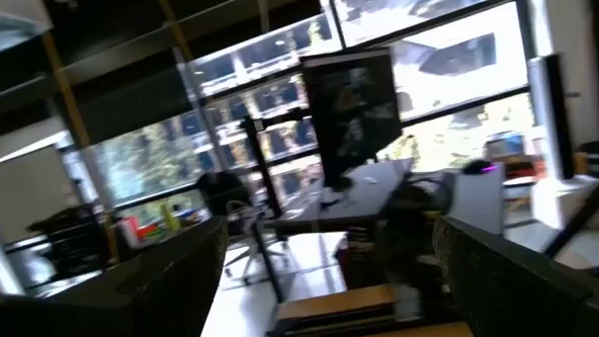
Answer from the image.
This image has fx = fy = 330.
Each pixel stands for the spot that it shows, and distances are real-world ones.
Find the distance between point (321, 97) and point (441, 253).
~87cm

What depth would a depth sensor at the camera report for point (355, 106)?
Maybe 108cm.

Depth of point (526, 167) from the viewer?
289cm or so.

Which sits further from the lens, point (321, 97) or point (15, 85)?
Probably point (15, 85).

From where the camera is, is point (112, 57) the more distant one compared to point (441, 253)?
yep

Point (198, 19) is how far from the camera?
It's roughly 326cm from the lens.

